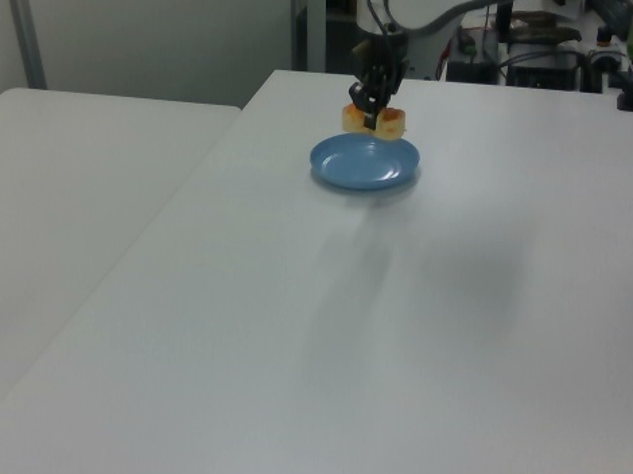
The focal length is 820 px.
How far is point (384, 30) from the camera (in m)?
1.212
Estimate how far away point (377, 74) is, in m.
1.287
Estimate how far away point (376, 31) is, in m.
1.217
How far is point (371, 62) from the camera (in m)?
1.263
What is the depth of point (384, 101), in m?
1.352
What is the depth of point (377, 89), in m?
1.307
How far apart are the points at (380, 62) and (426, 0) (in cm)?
21.0
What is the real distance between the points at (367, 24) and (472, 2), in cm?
21.6
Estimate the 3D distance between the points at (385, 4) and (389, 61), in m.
0.174
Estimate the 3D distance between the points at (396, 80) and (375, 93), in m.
0.052
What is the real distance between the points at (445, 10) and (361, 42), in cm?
22.2
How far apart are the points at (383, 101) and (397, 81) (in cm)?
4.0
